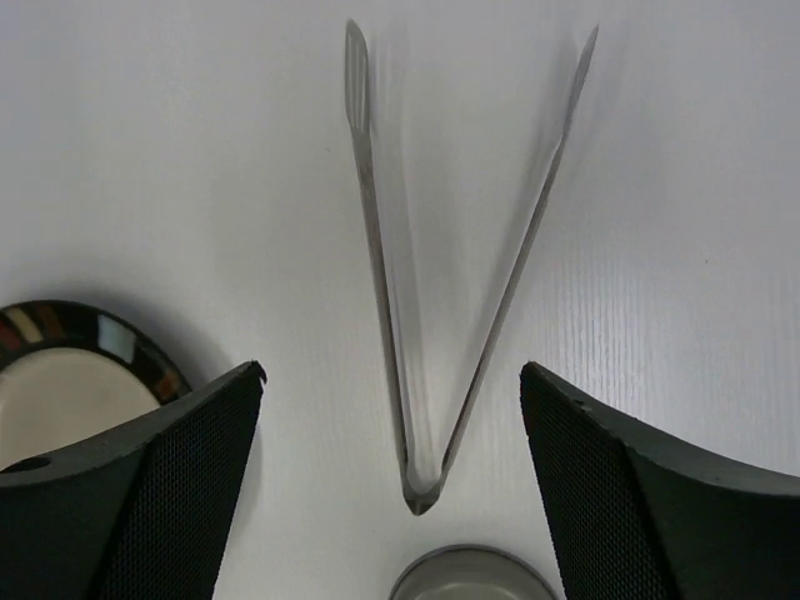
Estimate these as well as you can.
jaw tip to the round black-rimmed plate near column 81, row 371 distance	26.6 centimetres
